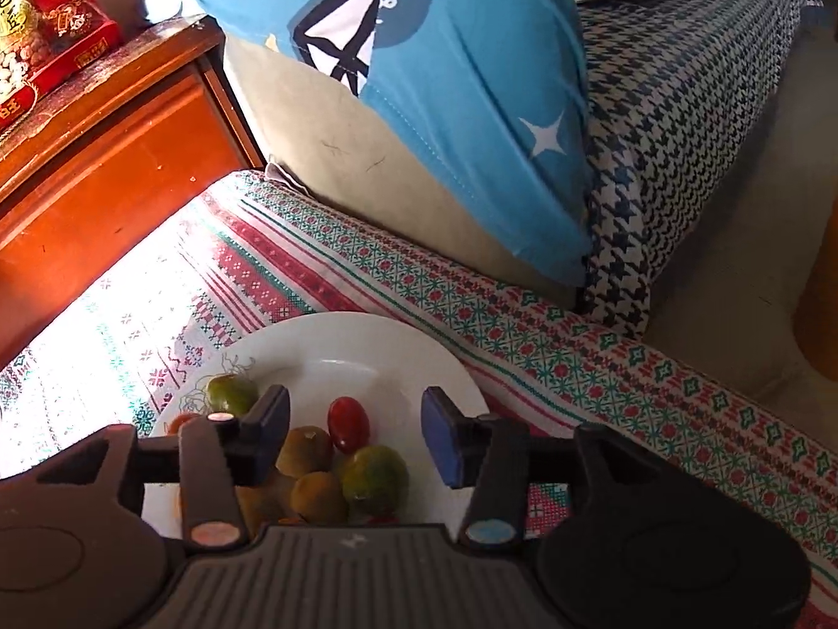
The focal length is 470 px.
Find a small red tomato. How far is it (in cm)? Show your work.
Location: (346, 415)
Edges: (329, 433), (366, 414)
Apparent span = √((366 - 329)² + (433 - 414)²) = 42 px
True span ≈ 2.1 cm
Depth = focal length × true span / apparent span = 470 × 2.1 / 42 = 23.5 cm
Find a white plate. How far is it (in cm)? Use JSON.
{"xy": [325, 356], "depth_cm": 26.6}
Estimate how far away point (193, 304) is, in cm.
34.7
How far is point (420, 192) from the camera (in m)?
0.266
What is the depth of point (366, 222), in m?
0.358
